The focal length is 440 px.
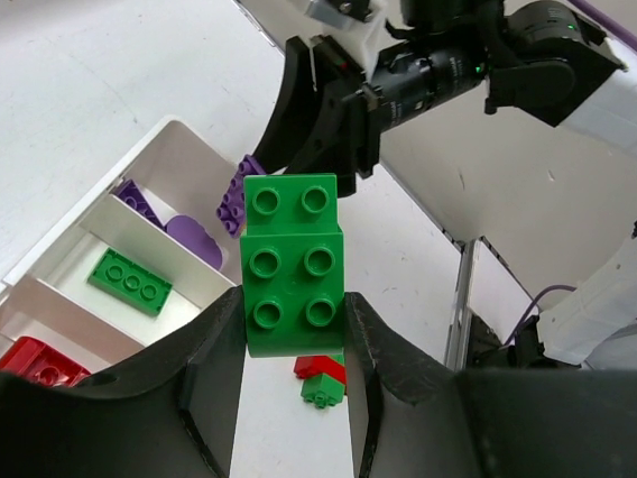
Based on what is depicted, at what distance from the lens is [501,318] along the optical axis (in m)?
0.827

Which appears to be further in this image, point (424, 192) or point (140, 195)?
point (424, 192)

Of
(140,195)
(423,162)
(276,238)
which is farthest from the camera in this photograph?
(423,162)

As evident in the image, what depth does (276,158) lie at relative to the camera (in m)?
0.367

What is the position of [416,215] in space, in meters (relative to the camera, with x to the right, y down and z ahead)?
(0.174, -0.040, 0.785)

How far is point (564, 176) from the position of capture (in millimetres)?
777

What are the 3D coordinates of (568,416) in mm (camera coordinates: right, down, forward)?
(18, 13, 31)

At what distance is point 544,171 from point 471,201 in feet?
0.455

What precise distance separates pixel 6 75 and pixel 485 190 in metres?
0.751

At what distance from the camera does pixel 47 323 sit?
12.56 inches

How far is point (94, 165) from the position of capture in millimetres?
411

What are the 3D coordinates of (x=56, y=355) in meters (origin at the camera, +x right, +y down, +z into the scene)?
(-0.183, 0.081, 0.300)

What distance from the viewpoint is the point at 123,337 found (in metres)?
0.302

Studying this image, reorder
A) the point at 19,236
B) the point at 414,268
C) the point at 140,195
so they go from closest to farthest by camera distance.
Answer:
the point at 19,236, the point at 140,195, the point at 414,268

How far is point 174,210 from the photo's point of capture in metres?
0.445

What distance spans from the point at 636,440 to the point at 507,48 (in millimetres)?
338

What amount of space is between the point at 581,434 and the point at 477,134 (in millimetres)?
822

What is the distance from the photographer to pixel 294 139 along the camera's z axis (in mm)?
361

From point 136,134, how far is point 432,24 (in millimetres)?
310

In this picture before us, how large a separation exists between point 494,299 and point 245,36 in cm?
63.4

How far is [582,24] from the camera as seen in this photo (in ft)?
1.083

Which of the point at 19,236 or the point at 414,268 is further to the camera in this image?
the point at 414,268

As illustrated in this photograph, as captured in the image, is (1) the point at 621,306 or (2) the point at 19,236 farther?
(1) the point at 621,306
